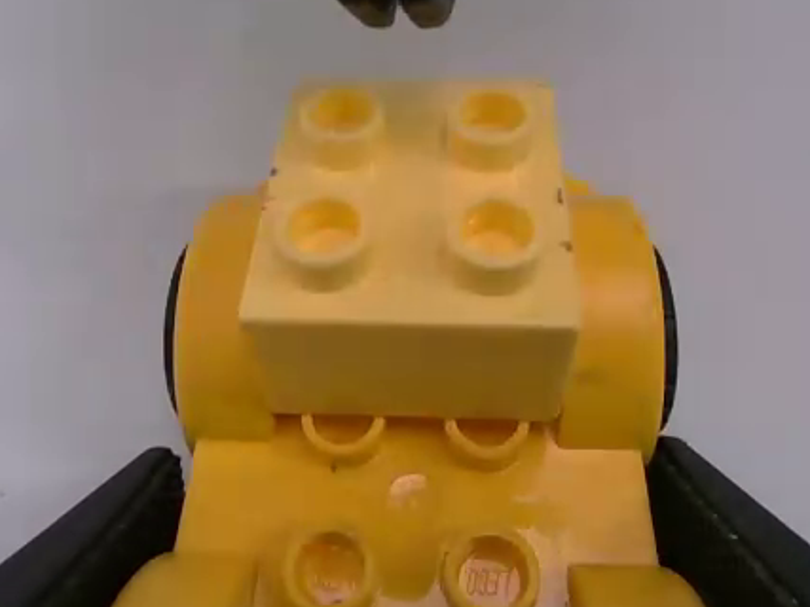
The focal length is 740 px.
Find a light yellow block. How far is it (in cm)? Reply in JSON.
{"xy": [412, 368], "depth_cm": 7.4}
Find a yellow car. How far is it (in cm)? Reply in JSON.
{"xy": [408, 513], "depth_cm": 7.7}
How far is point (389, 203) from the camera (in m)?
0.08
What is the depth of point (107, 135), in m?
0.14
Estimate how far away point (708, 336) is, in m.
0.11
